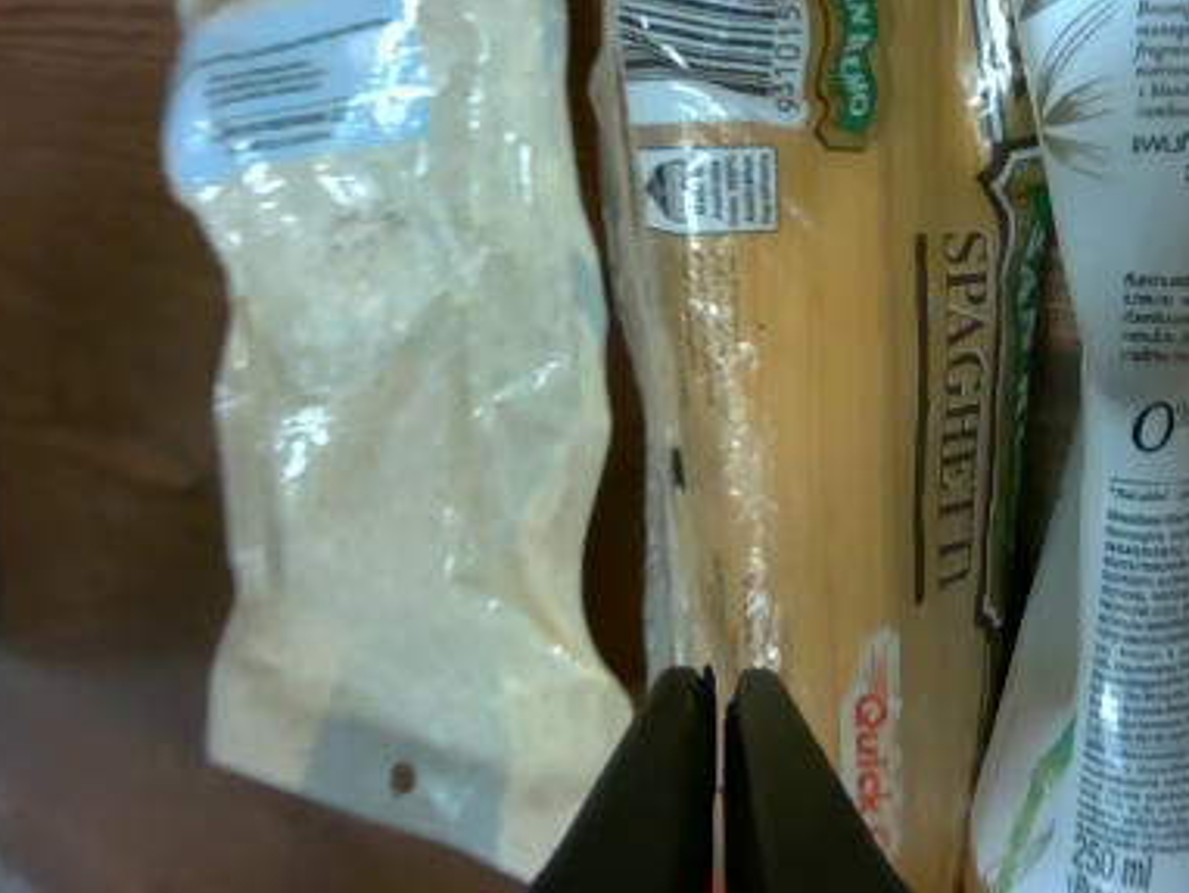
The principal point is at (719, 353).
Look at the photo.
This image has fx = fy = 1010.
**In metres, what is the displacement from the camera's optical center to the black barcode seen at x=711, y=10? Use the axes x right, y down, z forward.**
(-0.001, -0.044, 0.131)

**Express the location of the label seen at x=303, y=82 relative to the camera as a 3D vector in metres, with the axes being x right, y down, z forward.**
(-0.090, -0.059, 0.217)

